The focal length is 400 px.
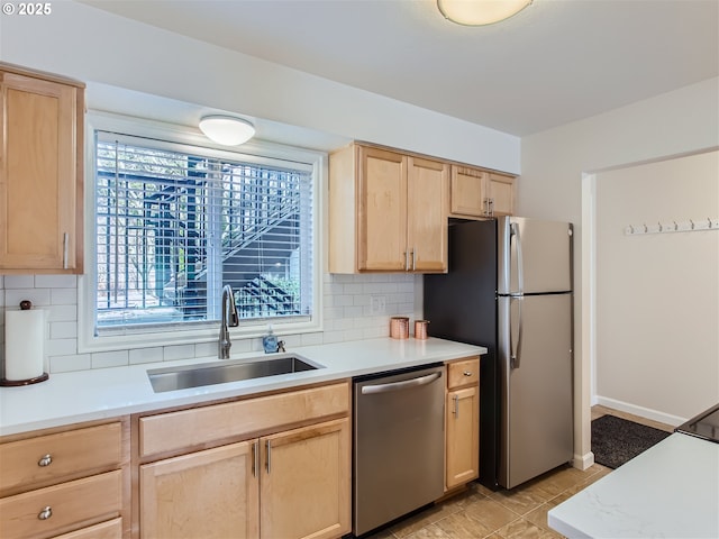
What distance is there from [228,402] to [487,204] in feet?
7.65

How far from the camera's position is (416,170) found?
2660 millimetres

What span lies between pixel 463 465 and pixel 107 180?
258cm

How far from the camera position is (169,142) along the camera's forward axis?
217cm

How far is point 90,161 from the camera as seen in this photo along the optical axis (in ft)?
6.43

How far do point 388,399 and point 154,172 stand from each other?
1.75m

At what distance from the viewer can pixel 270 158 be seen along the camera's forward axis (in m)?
2.48

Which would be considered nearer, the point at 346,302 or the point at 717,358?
the point at 346,302

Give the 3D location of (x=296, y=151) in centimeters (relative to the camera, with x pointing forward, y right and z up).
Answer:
(254, -40, 76)

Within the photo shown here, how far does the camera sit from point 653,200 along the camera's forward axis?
3.72 m

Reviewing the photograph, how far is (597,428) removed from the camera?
356 centimetres

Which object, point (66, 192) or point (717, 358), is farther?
point (717, 358)

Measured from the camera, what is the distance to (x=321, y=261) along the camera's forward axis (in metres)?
2.65

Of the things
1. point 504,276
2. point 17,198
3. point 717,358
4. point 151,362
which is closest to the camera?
point 17,198

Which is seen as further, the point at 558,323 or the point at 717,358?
the point at 717,358

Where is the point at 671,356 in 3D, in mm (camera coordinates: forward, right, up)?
(3590, 2808, -784)

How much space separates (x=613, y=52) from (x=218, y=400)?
2478 mm

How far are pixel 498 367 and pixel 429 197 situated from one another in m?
1.20

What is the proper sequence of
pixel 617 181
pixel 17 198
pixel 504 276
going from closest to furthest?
pixel 17 198 < pixel 504 276 < pixel 617 181

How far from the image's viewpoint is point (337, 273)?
2637 mm

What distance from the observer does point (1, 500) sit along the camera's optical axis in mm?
1279

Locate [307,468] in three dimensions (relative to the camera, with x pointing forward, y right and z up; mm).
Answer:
(1874, -246, -938)

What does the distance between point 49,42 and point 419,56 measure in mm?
1608
